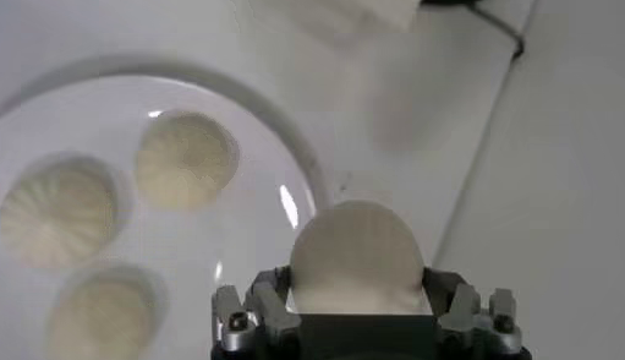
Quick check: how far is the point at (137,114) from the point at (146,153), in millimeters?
37
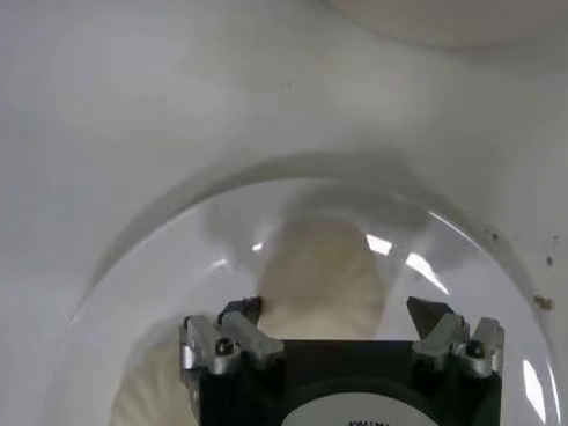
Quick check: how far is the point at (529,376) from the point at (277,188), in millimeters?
205
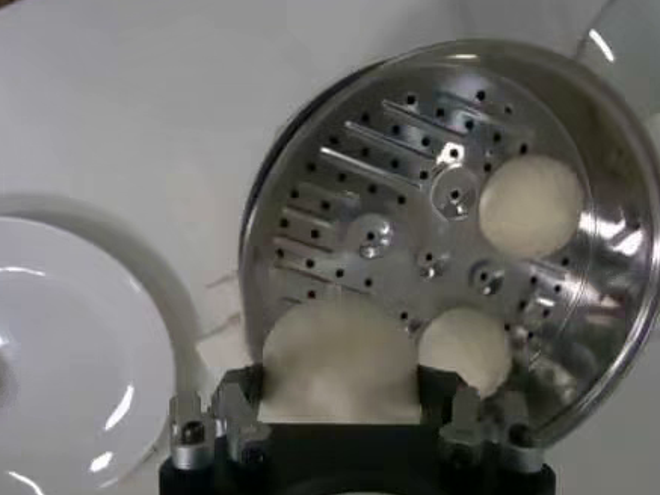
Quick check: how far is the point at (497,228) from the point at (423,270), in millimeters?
65
